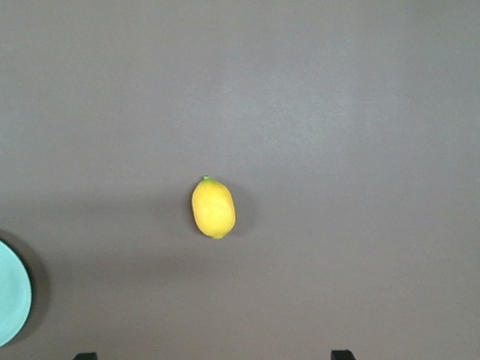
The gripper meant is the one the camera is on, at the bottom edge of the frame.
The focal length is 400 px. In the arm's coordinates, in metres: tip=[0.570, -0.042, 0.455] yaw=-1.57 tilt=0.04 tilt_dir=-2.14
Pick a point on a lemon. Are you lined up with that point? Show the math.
Lemon: at (213, 206)
Where the gripper would land: (222, 216)
Offset right in the image ≈ -0.012 m
Offset up in the image ≈ 0.015 m
Image right, in the arm's axes = (cos(yaw), sin(yaw)) = (cos(-1.57), sin(-1.57)) = (0.001, -1.000)
Image up, in the arm's axes = (-sin(yaw), cos(yaw)) = (1.000, 0.001)
Move = offset right × image right + offset up × image up = -0.012 × (0.001, -1.000) + 0.015 × (1.000, 0.001) = (0.015, 0.012) m
Goal = tip + move = (0.570, -0.042) + (0.015, 0.012) = (0.585, -0.030) m
Distance to move = √(0.015² + 0.012²) = 0.019 m
Lined up (within 0.02 m)? 0.019 < 0.02, so yes
